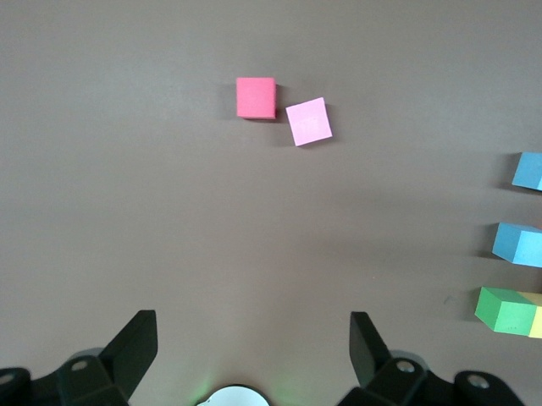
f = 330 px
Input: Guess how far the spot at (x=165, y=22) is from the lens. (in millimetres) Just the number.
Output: 558
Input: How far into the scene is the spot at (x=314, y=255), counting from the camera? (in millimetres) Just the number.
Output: 629
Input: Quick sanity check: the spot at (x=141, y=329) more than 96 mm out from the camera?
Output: Yes.
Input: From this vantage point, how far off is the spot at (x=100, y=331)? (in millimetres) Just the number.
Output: 680
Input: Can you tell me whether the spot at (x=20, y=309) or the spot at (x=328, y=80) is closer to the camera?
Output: spot at (x=328, y=80)
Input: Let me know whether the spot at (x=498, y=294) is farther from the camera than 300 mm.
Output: Yes.
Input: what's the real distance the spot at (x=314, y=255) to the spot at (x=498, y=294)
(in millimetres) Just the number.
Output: 343
